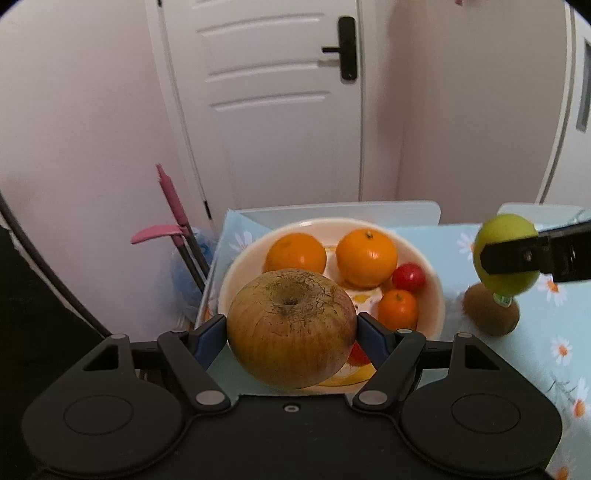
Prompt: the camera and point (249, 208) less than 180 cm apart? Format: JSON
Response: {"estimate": true}

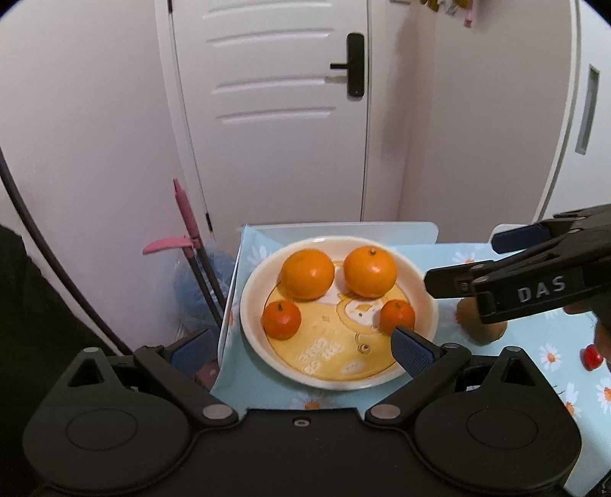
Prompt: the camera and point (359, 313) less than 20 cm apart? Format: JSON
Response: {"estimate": false}

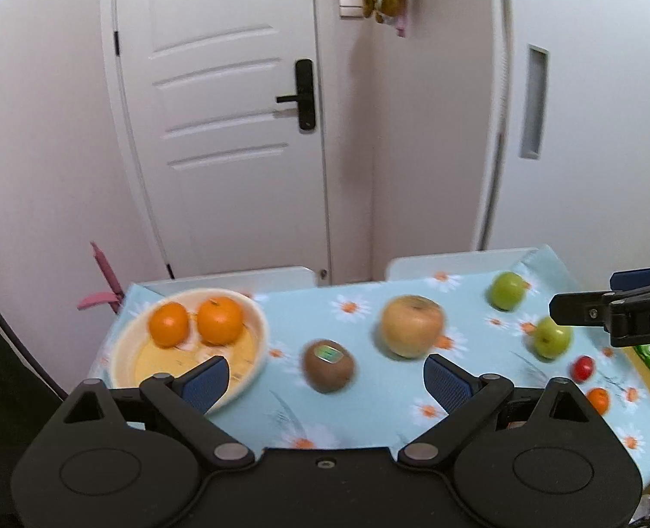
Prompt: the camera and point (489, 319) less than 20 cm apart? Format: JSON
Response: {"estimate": false}

